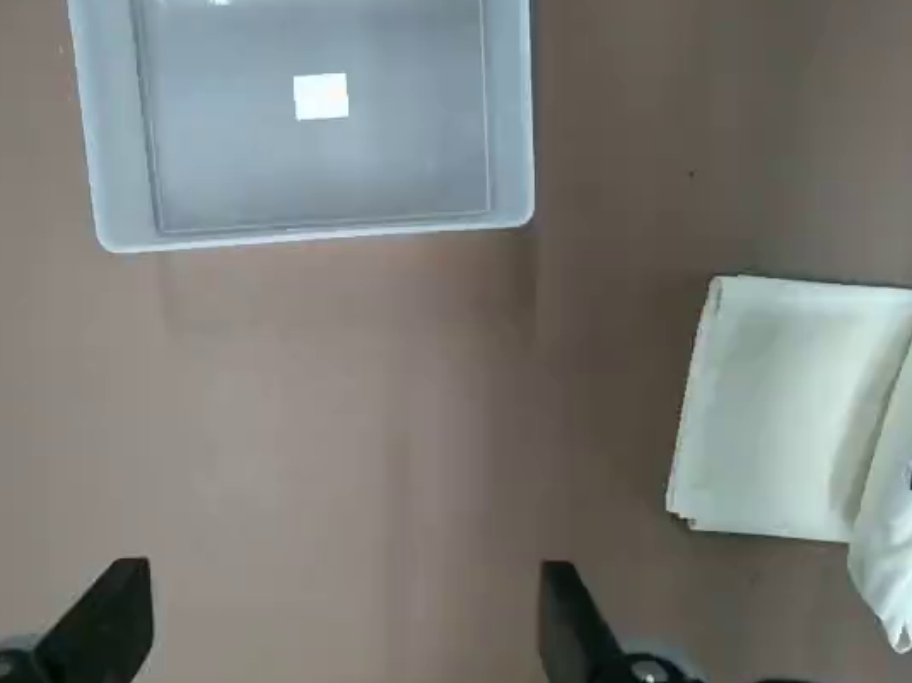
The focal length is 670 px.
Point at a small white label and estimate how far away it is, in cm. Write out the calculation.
Pixel: (320, 91)
Edges: (294, 98), (347, 95)
Apparent size = √((347 − 294)² + (98 − 95)²) = 53 px
Physical size ≈ 4.5 cm
Depth = focal length × physical size ÷ apparent size = 670 × 4.5 ÷ 53 = 56.9 cm
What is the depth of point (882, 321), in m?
0.594
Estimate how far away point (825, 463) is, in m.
0.614
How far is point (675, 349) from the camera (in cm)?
60.5
